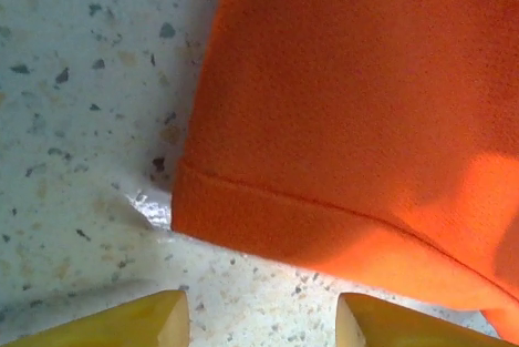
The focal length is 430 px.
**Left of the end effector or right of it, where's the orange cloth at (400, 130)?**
right

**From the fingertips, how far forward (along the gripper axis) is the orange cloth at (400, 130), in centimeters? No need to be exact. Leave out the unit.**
3

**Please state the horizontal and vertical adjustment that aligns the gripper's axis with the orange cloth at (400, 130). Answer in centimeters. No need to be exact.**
3 to the right, 3 up

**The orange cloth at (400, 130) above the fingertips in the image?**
yes

